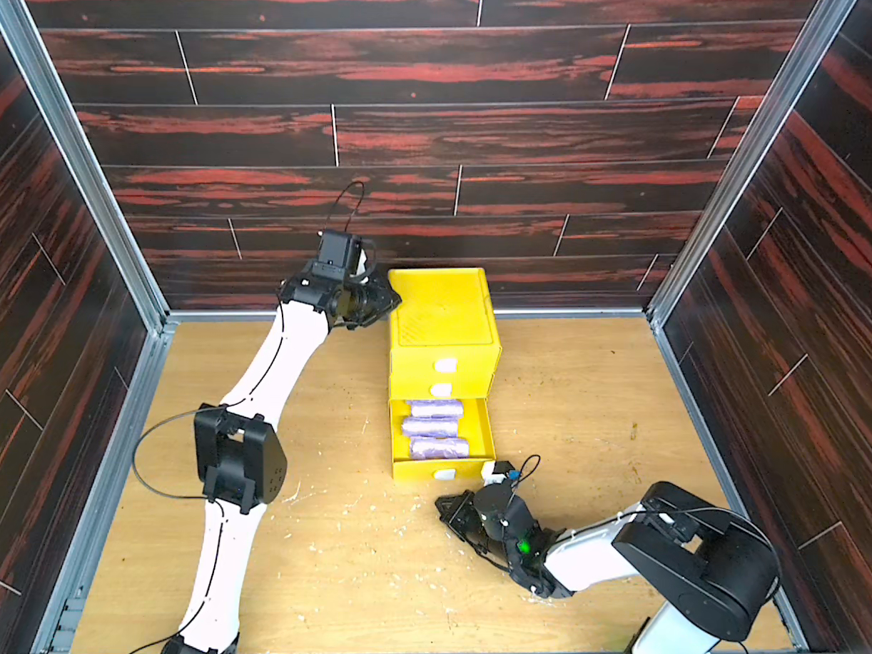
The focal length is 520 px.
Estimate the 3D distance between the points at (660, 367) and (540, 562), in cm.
66.2
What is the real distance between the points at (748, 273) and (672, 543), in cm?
69.5
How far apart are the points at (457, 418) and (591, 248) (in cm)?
47.2
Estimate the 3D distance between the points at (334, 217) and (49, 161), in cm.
49.6
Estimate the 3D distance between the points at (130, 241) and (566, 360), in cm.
96.9
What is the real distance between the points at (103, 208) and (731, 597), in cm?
112.5
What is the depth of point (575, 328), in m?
1.22
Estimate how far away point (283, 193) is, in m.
1.00
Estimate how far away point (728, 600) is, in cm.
45.1
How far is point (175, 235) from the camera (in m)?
1.09
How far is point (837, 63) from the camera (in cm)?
78.0
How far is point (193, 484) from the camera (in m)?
0.64
